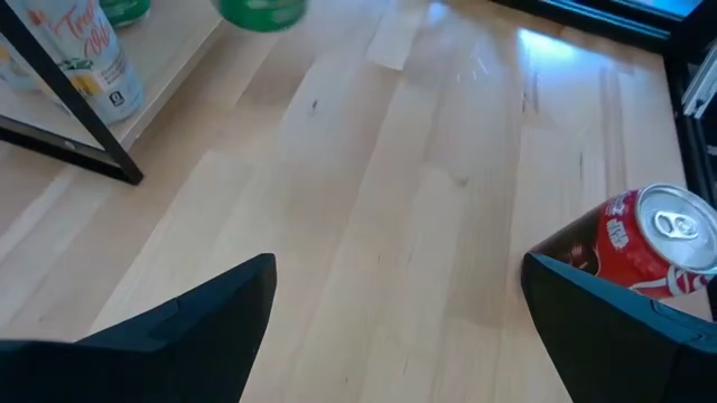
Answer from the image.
Prompt: If this image is rotated 90 degrees counterclockwise, would the green can at column 120, row 17 end up above or below the gripper? Return JSON.
Response: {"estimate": "below"}

Prompt: Judged from the camera's view, is the sentence 'the green can at column 120, row 17 is not on the gripper's left' false or true? Return JSON.
Response: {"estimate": "false"}

Prompt: Would a small pan to the left move the white can at column 68, row 24 closer to the edge of the picture? Return JSON.
Response: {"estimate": "no"}

Prompt: If the camera image were accidentally flipped horizontally once, which side of the gripper would the white can at column 68, row 24 be on, left or right? Return JSON.
Response: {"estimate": "right"}

Prompt: Sorting items by how far they are from the camera, farthest first, does the white can at column 68, row 24 come after the green can at column 120, row 17? Return JSON.
Response: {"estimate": "yes"}

